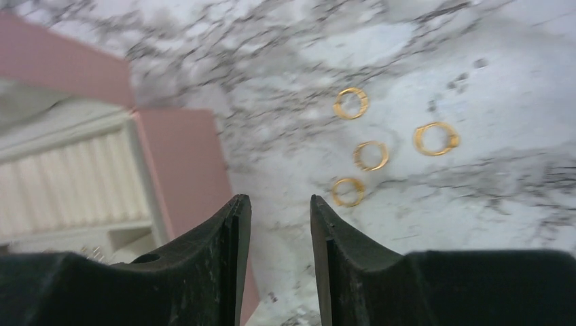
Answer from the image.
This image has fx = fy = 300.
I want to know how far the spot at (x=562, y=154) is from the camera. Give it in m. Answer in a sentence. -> The spot at (x=562, y=154) sits 0.17 m from the camera.
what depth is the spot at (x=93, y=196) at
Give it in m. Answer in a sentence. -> Looking through the camera, the spot at (x=93, y=196) is about 0.20 m away.
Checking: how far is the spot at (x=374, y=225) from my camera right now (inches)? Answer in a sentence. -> From the lens, the spot at (x=374, y=225) is about 8 in away.
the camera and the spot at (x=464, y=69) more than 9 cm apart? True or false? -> True
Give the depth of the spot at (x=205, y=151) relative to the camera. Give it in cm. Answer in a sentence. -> The estimated depth of the spot at (x=205, y=151) from the camera is 22 cm.
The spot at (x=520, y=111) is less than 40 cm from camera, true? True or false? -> True
